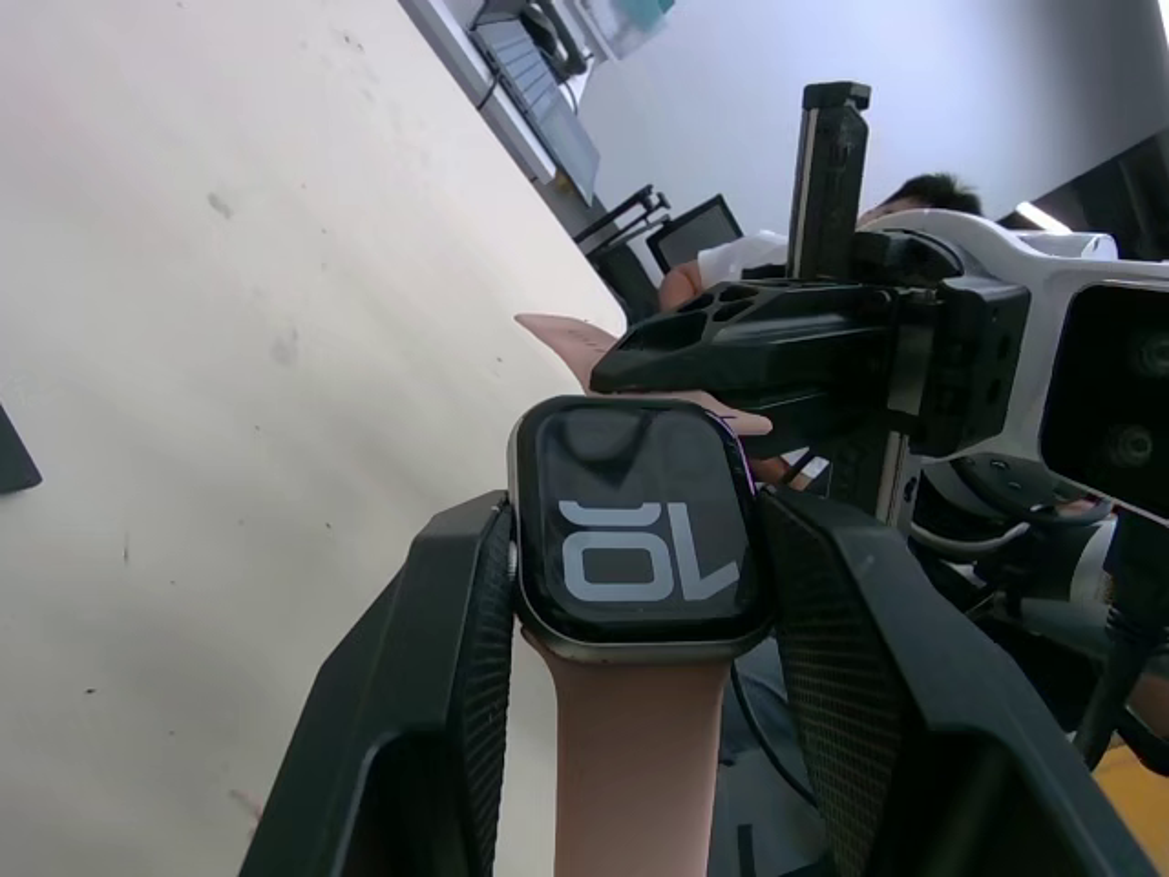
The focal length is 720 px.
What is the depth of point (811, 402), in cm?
14.3
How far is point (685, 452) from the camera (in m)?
0.11
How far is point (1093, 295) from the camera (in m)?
0.14
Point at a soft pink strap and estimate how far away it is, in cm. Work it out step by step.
Location: (640, 726)
Edges: (559, 763), (714, 776)
Size in pixels = sqrt((714 - 559)^2 + (776 - 763)^2) = 156 px
Physical size ≈ 2.0 cm
Distance = focal length * physical size / size in pixels = 720 * 2.0 / 156 = 9.2 cm
